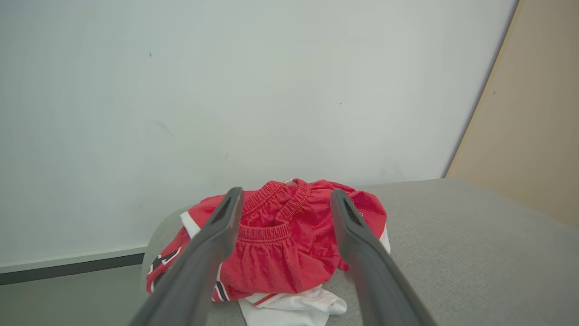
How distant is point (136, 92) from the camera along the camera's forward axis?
19.34 inches

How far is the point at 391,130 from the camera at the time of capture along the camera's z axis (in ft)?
2.83

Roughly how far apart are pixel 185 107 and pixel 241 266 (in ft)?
1.56

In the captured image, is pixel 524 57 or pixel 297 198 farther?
pixel 524 57

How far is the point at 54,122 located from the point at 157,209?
0.989 ft

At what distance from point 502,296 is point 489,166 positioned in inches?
33.62

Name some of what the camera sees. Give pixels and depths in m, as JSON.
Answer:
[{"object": "grey sofa", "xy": [474, 236], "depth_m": 0.386}, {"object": "red clothing", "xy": [280, 254], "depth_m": 0.216}]

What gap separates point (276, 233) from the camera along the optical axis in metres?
0.22

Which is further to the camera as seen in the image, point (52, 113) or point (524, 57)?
point (524, 57)

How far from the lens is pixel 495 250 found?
0.35 m

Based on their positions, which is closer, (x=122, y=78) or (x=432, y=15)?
(x=122, y=78)

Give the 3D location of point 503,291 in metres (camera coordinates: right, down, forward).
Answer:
(0.283, 0.146, 0.274)

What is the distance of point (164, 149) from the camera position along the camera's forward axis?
22.30 inches

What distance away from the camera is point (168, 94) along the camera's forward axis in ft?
1.70

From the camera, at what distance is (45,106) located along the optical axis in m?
0.43

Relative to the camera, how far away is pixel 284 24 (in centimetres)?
55.2

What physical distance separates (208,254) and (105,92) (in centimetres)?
58.3

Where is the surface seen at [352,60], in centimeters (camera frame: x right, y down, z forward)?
(19.3, -36.4, 66.6)
